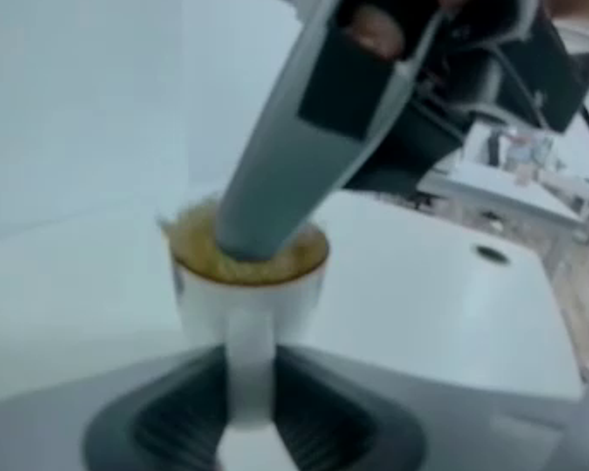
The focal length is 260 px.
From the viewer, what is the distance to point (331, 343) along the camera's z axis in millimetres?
190

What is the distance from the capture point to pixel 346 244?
12.97 inches

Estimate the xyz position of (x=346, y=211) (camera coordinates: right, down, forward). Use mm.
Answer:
(87, -39, 428)

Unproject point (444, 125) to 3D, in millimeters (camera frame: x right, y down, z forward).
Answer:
(72, -50, 111)

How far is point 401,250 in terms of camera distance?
327 millimetres

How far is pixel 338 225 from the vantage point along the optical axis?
1.236 feet

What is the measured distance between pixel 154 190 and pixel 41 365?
0.348 m

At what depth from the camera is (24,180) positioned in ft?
0.745

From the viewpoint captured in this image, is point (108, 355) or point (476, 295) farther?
point (476, 295)

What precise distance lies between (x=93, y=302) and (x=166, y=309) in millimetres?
70

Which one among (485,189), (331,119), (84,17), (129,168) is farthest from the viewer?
(485,189)

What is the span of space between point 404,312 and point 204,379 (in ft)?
0.639

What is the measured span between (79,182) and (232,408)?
38.4 cm

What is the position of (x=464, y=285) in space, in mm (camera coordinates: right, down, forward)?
(190, 56, 270)

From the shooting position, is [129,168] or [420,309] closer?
[420,309]

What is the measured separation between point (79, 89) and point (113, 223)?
0.658ft

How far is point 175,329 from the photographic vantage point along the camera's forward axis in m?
0.180

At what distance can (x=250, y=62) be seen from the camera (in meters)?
0.693

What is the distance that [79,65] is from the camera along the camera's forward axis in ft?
0.760

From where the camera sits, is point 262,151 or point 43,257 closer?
point 262,151

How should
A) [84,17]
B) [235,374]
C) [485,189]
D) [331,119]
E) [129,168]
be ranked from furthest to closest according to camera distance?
[485,189] → [129,168] → [84,17] → [235,374] → [331,119]

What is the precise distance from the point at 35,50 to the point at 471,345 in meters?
0.570

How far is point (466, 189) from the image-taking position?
89.6cm
